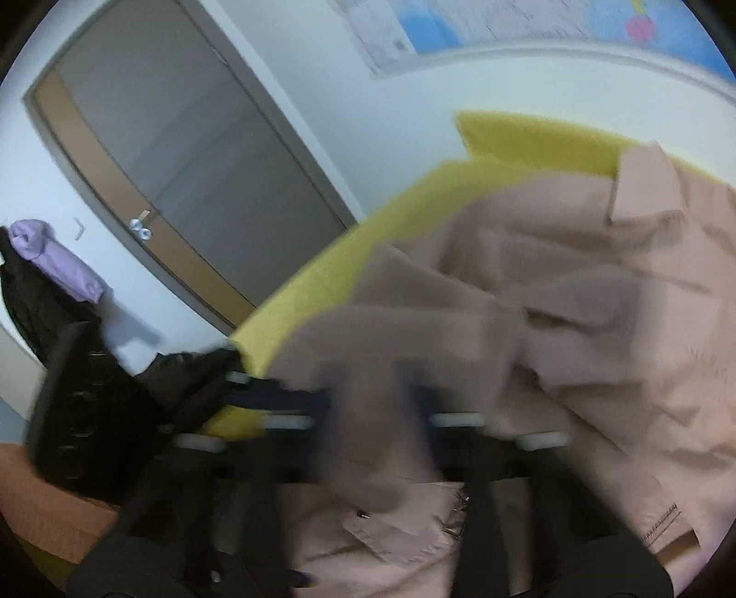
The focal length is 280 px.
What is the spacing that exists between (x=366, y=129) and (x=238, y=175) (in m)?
0.677

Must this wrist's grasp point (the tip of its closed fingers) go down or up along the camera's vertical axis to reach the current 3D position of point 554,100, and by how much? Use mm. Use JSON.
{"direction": "up", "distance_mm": 295}

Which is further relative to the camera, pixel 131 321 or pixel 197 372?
pixel 131 321

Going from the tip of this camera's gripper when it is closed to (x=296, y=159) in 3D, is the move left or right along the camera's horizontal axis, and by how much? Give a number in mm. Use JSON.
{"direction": "left", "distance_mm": 331}

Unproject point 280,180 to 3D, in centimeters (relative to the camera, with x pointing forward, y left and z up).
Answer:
(118.6, 40.2, 55.8)

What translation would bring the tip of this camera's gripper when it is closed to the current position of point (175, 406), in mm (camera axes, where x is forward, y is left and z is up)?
(5, 117, -27)

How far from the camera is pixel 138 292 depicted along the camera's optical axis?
3.663 feet

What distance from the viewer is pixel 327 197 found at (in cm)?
133.2

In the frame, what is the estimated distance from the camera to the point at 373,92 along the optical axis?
0.549 meters

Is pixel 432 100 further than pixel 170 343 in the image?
No

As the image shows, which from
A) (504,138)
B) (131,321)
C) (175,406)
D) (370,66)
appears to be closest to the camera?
(175,406)

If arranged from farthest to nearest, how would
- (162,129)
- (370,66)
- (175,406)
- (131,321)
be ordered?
(131,321)
(162,129)
(370,66)
(175,406)

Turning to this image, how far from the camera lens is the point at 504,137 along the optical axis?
1.076ft

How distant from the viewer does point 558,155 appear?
25.9cm

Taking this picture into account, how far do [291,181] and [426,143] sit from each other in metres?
0.843

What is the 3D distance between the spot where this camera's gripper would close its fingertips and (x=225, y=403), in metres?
0.093

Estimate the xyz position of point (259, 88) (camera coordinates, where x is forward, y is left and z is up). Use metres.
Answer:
(0.913, 0.472, 0.922)

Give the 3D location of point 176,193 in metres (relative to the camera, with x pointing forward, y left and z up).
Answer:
(0.983, 0.844, 0.475)

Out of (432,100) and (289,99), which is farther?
(289,99)

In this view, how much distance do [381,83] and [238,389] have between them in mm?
646

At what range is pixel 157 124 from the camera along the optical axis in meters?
0.782

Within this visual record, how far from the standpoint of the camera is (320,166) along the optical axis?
123.5 cm

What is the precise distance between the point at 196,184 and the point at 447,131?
107.2 centimetres

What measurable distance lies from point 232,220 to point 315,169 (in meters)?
0.458

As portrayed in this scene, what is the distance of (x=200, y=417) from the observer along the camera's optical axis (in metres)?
0.137

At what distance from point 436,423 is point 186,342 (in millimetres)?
1700

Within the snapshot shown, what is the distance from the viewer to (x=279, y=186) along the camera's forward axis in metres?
1.196
